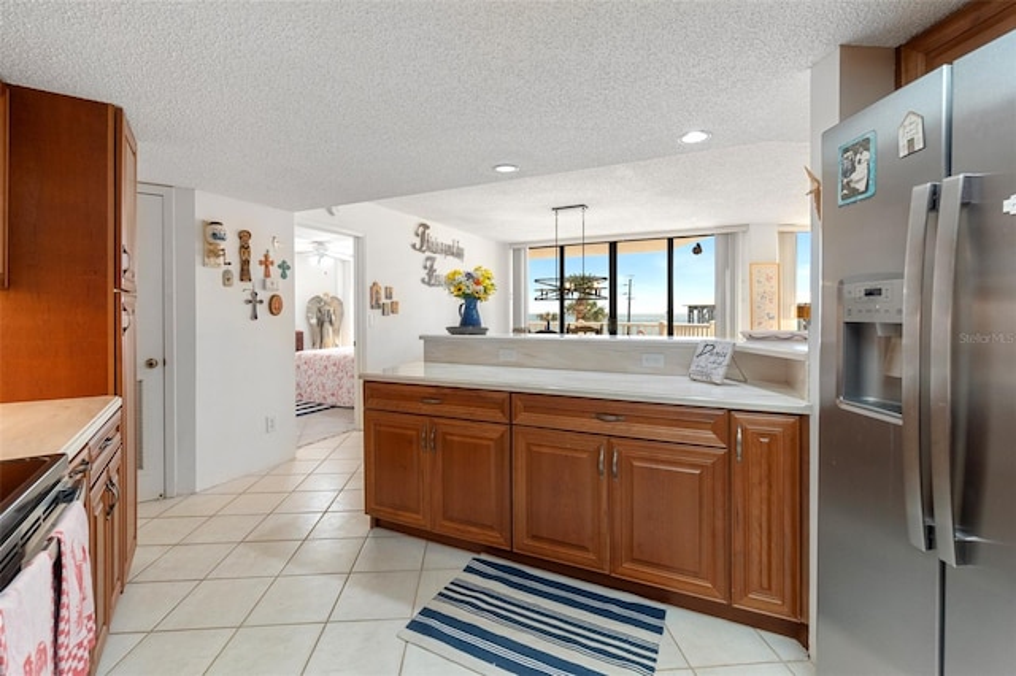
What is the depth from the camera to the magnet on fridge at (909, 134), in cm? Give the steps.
Opposite edges: (910, 111), (909, 155)
Real size parallel to the image plane: about 10.4 cm
Apparent size = sqrt((910 - 909)^2 + (155 - 111)^2) = 44 px
Focal length: about 470 px
Distance = focal length * real size / apparent size = 470 * 10.4 / 44 = 111.1 cm
